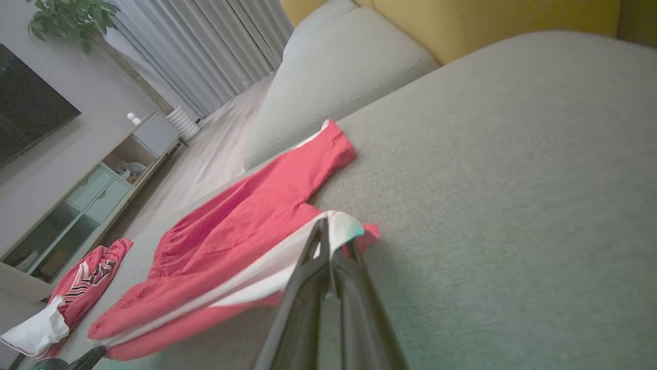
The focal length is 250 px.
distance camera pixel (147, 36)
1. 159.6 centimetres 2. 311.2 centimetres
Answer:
2
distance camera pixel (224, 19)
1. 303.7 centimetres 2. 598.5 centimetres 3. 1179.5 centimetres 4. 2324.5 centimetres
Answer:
1
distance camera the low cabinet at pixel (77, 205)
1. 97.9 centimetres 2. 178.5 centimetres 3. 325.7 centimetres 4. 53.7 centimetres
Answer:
2
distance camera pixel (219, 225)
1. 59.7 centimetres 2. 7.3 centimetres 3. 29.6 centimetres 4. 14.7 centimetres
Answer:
3
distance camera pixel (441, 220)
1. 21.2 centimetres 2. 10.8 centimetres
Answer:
1
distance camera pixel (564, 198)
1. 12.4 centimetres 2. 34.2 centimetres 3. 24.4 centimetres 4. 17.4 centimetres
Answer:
4
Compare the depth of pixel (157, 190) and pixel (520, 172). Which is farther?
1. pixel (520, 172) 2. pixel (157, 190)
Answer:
2
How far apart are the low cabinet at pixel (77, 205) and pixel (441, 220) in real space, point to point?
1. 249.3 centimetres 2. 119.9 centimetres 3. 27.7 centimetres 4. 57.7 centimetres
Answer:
1
